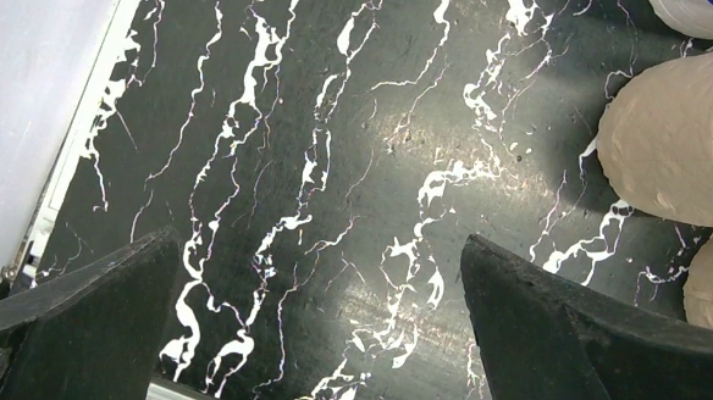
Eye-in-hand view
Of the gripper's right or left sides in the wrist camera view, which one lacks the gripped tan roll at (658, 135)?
left
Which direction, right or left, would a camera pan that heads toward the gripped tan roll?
right
